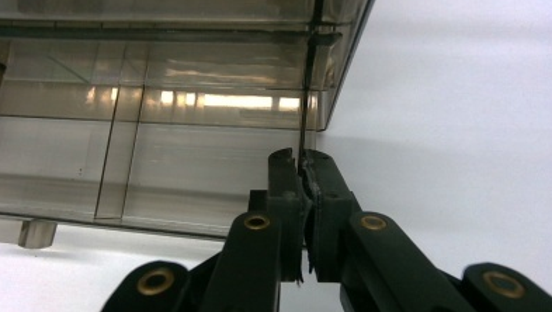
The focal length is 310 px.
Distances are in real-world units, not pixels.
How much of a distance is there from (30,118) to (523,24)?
0.227 metres

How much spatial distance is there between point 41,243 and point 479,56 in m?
0.187

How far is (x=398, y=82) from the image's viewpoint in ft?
0.436

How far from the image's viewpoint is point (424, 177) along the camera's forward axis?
12.5 cm

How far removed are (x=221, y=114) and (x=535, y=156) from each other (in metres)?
0.131

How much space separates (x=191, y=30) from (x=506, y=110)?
132 mm

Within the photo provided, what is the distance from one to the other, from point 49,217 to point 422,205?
0.158 metres

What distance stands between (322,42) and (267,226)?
0.037 metres

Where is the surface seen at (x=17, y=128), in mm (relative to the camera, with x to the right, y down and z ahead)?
(-121, -13, 140)

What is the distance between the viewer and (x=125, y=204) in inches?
5.15

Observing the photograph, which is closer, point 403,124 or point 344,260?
point 344,260

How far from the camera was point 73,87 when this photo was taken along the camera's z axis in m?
0.141

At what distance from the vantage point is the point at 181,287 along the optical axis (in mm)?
48

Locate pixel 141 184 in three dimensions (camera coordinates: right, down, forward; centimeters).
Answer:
(-5.9, 1.3, 13.2)

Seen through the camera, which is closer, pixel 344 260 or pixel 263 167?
pixel 344 260

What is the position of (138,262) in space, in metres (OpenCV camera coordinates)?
(-0.057, 0.044, 0.126)

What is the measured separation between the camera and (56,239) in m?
0.130

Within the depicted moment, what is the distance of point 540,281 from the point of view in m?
0.116

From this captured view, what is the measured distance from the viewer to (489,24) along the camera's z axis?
5.31 inches

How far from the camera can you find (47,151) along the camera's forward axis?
0.450ft
